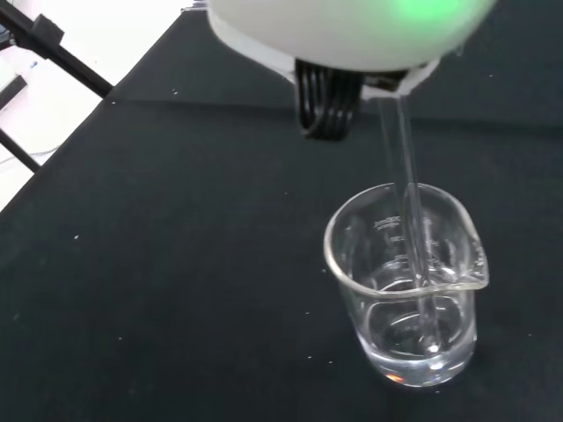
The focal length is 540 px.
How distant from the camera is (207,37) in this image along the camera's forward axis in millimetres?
622

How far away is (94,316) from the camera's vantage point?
39.6cm

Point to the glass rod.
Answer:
[407,202]

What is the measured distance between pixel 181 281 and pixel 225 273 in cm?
3.4

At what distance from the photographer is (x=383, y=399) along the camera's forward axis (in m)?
0.298

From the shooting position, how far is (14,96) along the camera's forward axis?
2.243m

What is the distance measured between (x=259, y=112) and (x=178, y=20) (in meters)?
0.245

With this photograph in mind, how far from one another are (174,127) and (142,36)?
188.5 centimetres

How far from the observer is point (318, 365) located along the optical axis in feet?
1.055

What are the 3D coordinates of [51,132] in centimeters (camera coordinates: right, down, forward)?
(-85.0, -29.2, 198.2)

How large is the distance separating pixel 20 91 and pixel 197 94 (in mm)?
2018

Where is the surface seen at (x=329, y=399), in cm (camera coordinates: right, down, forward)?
(2.6, 10.7, 30.7)

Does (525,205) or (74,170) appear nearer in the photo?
(525,205)

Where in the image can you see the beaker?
[407,285]

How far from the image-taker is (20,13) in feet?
1.829

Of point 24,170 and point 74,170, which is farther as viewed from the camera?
point 24,170

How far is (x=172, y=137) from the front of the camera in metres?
0.513

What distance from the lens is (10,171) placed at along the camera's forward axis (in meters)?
1.892

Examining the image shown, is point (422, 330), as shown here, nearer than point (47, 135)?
Yes
